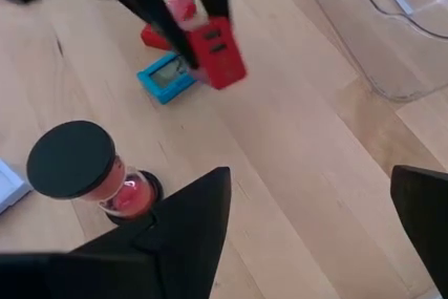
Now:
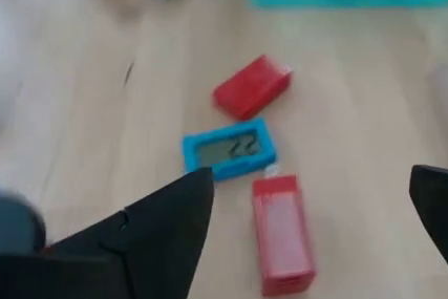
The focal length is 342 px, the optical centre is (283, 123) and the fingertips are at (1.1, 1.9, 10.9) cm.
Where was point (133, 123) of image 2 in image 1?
[90, 80]
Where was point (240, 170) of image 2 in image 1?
[190, 80]
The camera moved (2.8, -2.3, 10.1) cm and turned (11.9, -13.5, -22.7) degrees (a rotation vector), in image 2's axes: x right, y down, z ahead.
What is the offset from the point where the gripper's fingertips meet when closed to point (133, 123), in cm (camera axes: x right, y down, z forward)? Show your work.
In image 1: (90, 80)
Lens distortion: small
Without the rotation = (90, 80) rotated by (-11.9, 13.5, 22.7) degrees = (201, 102)
Parallax in x = 201 - 133 = 68 px
Pixels from centre = 201 - 283 = -82 px
Depth = (focal length * move right - pixels from centre * move ahead) / parallax = (342 * 2.8 - (-82) * 10.1) / 68 = (957.6 - (-828.2)) / 68 = 1785.8 / 68 = 26.3 cm
Right of the camera = (x - centre x) * depth / focal length = (133 - 283) * 26.3 / 342 = -11.5 cm
Down from the camera = (y - centre y) * depth / focal length = (123 - 123) * 26.3 / 342 = 0.0 cm
From the fingertips = (right, down, depth) - fingertips = (-11.5, 0.0, 26.3) - (1.1, 1.9, 10.9) = (-12.6, -1.9, 15.4) cm
If I closed now, would that point be between the fingertips? no
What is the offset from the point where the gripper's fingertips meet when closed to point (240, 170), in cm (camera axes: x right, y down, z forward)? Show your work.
In image 1: (190, 80)
Lens distortion: small
Without the rotation = (190, 80) rotated by (-11.9, 13.5, 22.7) degrees = (281, 134)
Parallax in x = 281 - 240 = 41 px
Pixels from centre = 281 - 283 = -2 px
Depth = (focal length * move right - pixels from centre * move ahead) / parallax = (342 * 2.8 - (-2) * 10.1) / 41 = (957.6 - (-20.2)) / 41 = 977.8 / 41 = 23.8 cm
Right of the camera = (x - centre x) * depth / focal length = (240 - 283) * 23.8 / 342 = -3.0 cm
Down from the camera = (y - centre y) * depth / focal length = (170 - 123) * 23.8 / 342 = 3.3 cm
From the fingertips = (right, down, depth) - fingertips = (-3.0, 3.3, 23.8) - (1.1, 1.9, 10.9) = (-4.1, 1.4, 12.9) cm
If I closed now, would that point be between the fingertips? no
